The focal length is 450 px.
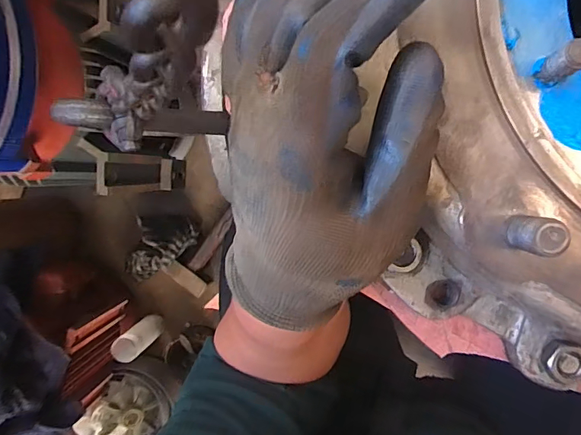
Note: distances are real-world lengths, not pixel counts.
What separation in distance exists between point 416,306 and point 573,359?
9.6 cm

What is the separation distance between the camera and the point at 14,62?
41.5 cm

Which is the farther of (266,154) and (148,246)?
(148,246)

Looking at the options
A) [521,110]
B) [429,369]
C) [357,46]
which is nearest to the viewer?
[357,46]

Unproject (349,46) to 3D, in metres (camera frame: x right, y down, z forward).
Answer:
(0.019, -0.055, 0.141)

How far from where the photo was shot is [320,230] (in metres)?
0.171

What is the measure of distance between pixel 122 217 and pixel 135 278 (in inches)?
5.12

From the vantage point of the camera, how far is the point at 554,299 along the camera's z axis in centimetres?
20.1

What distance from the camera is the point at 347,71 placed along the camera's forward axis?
0.479ft

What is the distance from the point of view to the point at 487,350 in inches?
11.68

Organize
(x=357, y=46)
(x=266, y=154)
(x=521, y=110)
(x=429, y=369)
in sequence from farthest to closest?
1. (x=429, y=369)
2. (x=521, y=110)
3. (x=266, y=154)
4. (x=357, y=46)

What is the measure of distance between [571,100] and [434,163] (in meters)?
0.067

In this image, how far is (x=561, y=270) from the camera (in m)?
0.199

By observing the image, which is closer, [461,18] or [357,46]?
[357,46]

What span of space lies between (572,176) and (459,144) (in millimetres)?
51

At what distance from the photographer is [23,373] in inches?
25.90

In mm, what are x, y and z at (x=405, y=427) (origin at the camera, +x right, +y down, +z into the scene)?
(120, 218, 459)

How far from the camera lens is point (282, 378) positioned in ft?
1.167

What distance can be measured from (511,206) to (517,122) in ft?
0.125

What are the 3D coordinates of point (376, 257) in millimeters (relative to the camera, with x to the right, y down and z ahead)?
(36, 17, 185)

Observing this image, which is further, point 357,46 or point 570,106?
point 570,106

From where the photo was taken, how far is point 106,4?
55.7 cm

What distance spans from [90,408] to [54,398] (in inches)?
8.87
